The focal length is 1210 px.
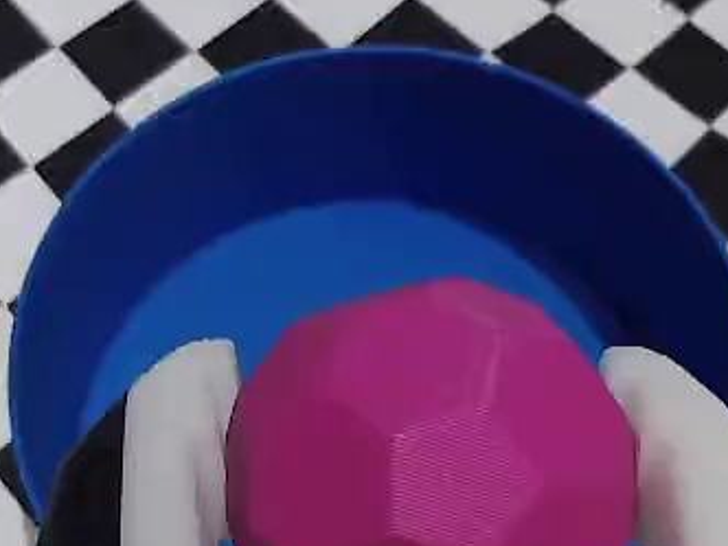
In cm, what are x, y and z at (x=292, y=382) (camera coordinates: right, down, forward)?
(-0.6, 1.0, 10.4)

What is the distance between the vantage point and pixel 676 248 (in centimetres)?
17.4

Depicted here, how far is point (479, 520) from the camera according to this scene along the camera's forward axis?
9.0 cm

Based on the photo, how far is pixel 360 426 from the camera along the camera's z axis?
96mm

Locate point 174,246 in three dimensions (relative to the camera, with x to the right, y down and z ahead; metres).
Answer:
(-0.032, -0.004, 0.198)

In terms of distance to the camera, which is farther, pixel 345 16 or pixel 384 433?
pixel 345 16

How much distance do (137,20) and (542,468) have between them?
0.165m

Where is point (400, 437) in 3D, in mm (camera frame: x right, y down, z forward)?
(3, 13, 93)

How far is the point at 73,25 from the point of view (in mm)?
231

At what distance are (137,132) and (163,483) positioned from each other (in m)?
0.081

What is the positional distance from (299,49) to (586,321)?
7.7cm

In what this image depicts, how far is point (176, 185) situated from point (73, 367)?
0.033m

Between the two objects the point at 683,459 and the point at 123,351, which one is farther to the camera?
the point at 123,351

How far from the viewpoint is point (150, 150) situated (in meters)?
0.175

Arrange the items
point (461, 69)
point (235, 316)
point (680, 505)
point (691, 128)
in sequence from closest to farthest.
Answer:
point (680, 505)
point (461, 69)
point (235, 316)
point (691, 128)

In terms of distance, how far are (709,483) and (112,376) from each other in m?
0.122

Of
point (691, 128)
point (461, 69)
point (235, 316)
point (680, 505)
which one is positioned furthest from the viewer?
point (691, 128)

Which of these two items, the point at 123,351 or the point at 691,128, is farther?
the point at 691,128

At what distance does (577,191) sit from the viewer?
0.188 meters

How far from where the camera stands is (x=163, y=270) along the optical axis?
20.0 cm

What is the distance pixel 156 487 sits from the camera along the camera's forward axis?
3.95 inches

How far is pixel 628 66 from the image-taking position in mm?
229

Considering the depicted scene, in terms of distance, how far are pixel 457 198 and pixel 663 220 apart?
4.3 cm
